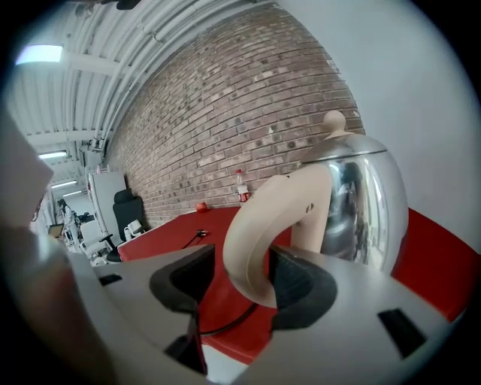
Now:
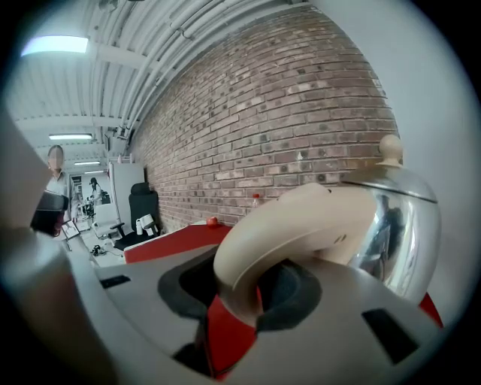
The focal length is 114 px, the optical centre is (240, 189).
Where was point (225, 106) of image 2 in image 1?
[200, 99]
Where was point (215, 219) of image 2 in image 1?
[204, 203]
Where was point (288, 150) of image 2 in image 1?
[260, 127]
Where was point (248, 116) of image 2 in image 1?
[222, 105]
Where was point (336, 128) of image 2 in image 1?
[297, 103]
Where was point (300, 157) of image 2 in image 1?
[271, 131]
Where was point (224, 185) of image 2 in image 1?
[207, 169]
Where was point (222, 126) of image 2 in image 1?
[199, 117]
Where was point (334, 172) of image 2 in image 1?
[302, 138]
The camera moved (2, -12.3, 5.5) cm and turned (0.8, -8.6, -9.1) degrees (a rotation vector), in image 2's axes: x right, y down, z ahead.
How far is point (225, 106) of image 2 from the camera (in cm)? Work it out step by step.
In image 1: (200, 99)
Lens distortion: too large to triangulate
Estimated depth ≈ 66.0 cm
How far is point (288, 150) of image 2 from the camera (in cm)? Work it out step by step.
In image 1: (260, 127)
Lens distortion: too large to triangulate
Estimated depth ≈ 51.3 cm
